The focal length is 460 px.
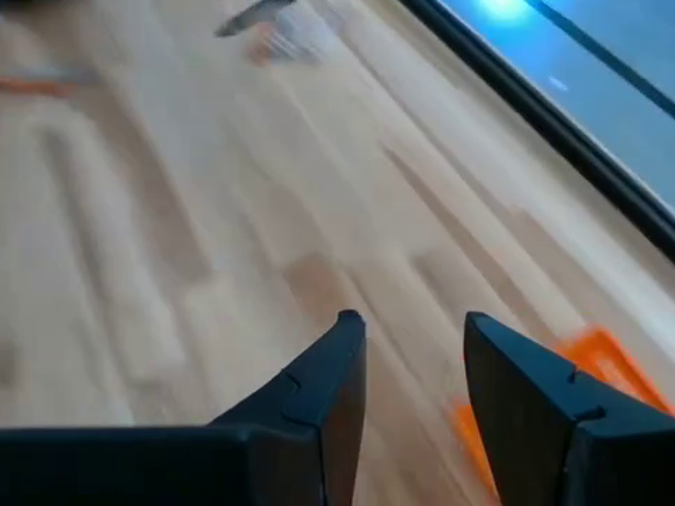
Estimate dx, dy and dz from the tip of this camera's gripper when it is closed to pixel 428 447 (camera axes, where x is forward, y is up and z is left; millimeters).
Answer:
(182, -108, -38)

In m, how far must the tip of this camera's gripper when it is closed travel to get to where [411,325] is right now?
0.230

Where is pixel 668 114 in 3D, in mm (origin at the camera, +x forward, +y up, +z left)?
(1756, 577, -1377)

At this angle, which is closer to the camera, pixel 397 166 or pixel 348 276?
pixel 348 276

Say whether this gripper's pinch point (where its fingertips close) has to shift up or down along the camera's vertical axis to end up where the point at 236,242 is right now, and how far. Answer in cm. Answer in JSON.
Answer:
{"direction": "up", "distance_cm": 2.7}

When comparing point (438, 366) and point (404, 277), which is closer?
point (438, 366)

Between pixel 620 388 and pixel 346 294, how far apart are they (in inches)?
7.63

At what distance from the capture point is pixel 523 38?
77.98 inches

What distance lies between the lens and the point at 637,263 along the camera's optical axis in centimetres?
34.5

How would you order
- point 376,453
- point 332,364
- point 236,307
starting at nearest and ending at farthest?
point 332,364 → point 376,453 → point 236,307

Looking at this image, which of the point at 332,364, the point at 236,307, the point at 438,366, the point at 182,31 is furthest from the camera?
the point at 182,31

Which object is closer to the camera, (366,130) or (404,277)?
(404,277)

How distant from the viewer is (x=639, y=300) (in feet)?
1.080

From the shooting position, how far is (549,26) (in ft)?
6.762

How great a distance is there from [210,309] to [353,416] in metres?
0.283

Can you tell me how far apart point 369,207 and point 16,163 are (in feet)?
1.046

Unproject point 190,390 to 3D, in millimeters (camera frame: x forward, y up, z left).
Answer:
(319, -93, 99)

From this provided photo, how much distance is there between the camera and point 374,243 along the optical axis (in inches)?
14.50

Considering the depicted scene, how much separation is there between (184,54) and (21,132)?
0.566 feet

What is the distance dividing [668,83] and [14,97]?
2.248 m

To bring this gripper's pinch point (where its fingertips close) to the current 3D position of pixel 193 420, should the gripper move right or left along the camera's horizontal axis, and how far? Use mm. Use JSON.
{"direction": "left", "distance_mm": 115}

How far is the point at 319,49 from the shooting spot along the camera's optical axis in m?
0.492

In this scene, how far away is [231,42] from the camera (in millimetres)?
504

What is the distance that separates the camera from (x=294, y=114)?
445 mm

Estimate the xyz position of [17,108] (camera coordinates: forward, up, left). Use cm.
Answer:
(46.5, 13.9, 30.8)

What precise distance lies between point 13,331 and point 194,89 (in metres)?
0.268

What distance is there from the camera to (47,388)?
325mm
